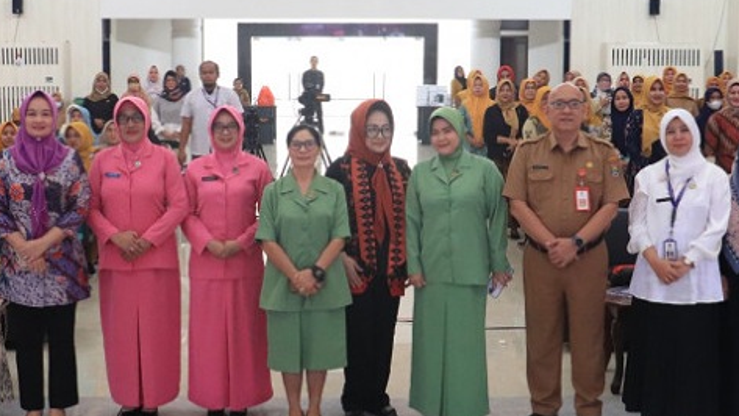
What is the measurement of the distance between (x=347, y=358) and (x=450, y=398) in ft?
1.67

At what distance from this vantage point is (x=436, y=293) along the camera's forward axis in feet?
17.5

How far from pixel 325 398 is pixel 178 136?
6191 millimetres

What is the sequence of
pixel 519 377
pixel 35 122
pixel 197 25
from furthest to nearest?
pixel 197 25, pixel 519 377, pixel 35 122

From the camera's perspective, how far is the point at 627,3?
15.4 metres

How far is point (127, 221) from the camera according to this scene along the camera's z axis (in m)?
5.35

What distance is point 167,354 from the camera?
548 centimetres

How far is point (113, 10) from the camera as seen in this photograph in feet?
50.2

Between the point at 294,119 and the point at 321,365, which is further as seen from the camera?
the point at 294,119

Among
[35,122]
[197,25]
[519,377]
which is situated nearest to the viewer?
[35,122]

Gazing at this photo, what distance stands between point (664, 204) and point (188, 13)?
10932 mm

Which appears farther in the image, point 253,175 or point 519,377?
point 519,377

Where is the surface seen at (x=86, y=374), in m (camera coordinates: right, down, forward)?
(-1.48, 0.87, 6.44)

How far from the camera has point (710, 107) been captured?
402 inches

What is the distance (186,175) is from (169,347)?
774 mm

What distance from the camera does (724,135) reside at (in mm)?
9225

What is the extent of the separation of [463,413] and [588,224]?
0.98 meters

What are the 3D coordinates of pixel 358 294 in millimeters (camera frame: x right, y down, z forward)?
(-49, 388, 5482)

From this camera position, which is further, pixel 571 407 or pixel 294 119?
pixel 294 119

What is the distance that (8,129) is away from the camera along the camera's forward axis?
9099 mm

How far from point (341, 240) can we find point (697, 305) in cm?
152

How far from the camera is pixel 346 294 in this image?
533 cm

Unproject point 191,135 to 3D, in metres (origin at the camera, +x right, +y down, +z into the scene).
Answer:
(-1.56, -0.64, 10.77)
